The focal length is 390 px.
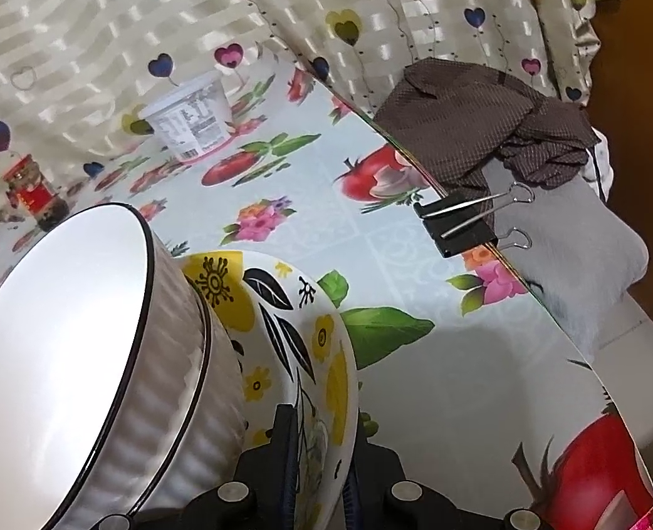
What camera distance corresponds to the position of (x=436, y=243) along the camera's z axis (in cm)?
20.5

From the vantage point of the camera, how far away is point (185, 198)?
0.37 m

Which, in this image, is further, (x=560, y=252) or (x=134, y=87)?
(x=134, y=87)

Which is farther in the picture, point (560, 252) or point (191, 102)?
point (560, 252)

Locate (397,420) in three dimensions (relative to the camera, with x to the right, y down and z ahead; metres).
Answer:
(0.028, 0.059, 0.138)

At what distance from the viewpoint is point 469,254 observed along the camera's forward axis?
7.53 inches

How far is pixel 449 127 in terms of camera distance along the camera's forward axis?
579mm

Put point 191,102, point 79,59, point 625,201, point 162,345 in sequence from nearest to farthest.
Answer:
point 162,345 → point 191,102 → point 79,59 → point 625,201

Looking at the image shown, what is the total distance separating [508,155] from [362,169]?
36.9cm

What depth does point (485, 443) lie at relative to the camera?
0.369ft

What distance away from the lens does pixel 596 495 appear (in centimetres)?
6.9

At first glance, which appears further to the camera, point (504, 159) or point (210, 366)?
point (504, 159)

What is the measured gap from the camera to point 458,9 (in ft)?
2.06

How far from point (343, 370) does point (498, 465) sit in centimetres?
6.1

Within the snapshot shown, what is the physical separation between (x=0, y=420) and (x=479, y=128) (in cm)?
63.4

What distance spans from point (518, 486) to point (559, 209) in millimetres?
519

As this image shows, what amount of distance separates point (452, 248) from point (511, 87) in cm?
59.4

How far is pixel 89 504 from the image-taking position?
61mm

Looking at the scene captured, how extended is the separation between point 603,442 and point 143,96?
774 mm

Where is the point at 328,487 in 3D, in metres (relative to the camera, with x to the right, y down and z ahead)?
(0.001, 0.054, 0.084)

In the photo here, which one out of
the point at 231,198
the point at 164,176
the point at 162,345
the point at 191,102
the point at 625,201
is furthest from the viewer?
the point at 625,201

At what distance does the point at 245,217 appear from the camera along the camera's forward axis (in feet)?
0.97

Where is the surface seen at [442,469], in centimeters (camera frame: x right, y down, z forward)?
(4.1, 6.9, 11.4)
